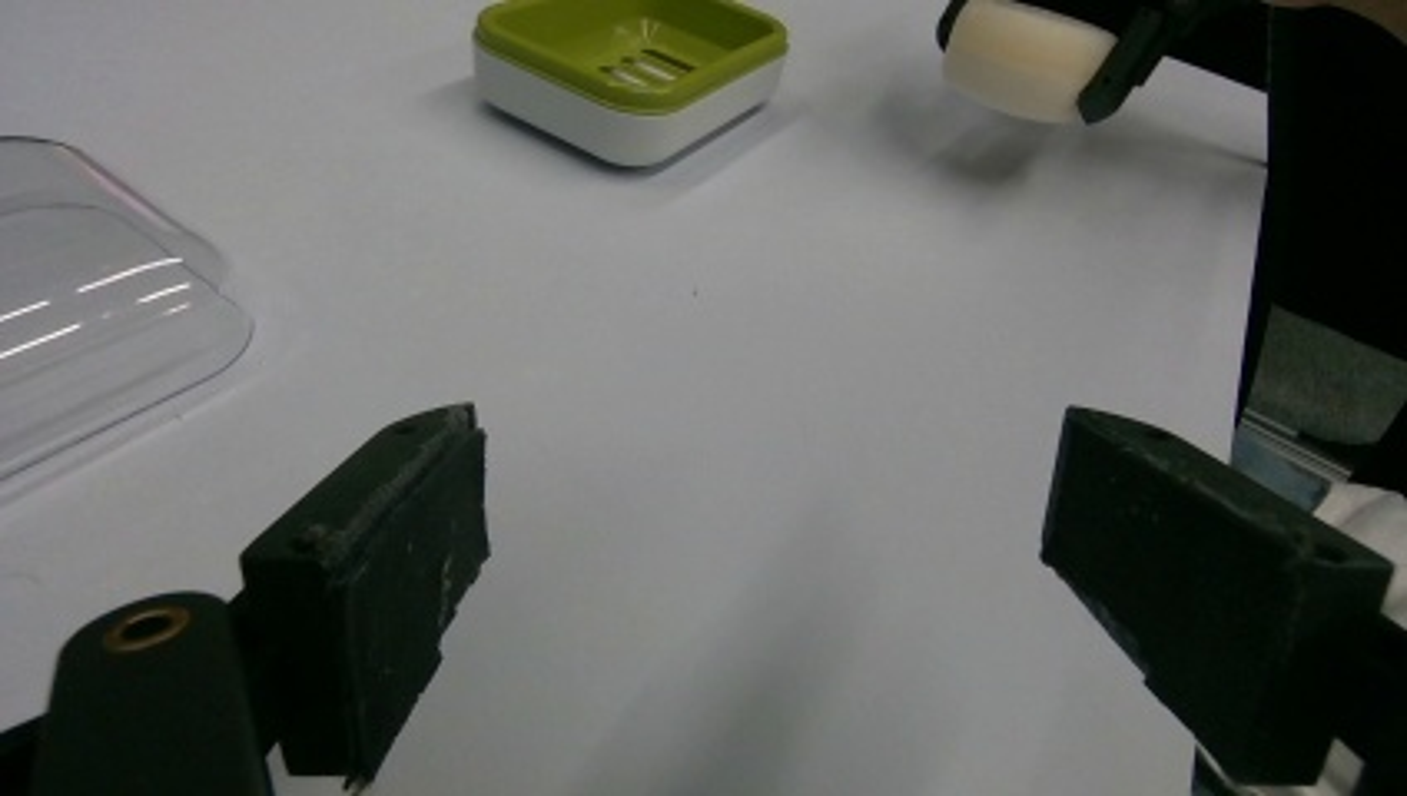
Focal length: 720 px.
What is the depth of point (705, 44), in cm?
35.6
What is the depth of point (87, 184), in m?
0.22
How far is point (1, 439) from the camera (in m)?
0.16
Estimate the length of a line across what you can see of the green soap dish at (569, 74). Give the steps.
Real size ≈ 13.5 cm
Edge pixels: (479, 82), (778, 82)
Size in the image = 778 − 479 = 299 px
